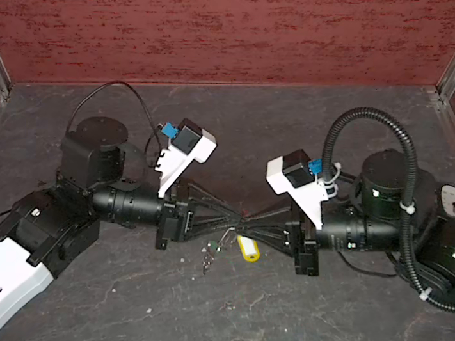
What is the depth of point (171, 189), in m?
0.553
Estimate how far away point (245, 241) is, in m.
0.599
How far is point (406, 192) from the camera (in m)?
0.469
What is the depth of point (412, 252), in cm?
48.5
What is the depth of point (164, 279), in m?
0.905
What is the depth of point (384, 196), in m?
0.482
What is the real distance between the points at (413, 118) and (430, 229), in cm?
74.1
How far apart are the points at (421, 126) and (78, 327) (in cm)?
91.8
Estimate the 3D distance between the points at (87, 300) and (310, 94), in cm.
74.6
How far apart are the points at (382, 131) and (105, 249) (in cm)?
71.9
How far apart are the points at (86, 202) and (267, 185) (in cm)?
20.2
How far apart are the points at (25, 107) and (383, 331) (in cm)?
96.5
